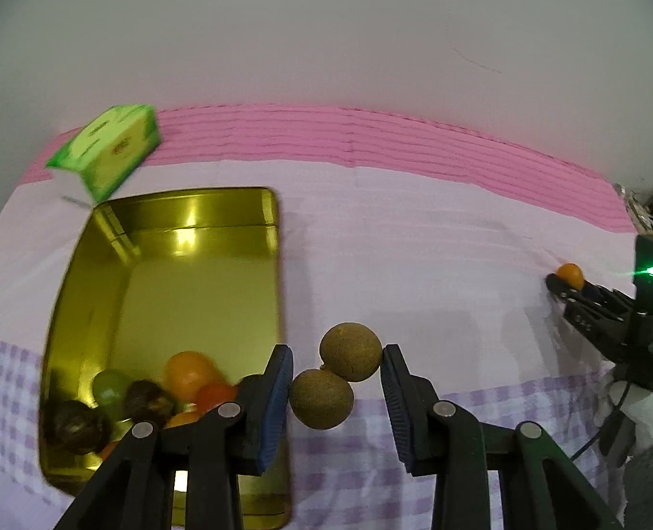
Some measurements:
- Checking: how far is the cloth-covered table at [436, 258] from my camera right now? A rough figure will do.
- 11 in.
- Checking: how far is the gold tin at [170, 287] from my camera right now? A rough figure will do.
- 9 in.
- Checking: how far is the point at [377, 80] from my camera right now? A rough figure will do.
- 15 in.
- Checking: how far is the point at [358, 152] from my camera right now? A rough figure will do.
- 14 in.
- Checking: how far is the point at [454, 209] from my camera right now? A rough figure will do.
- 12 in.
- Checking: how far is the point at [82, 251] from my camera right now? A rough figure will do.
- 7 in.
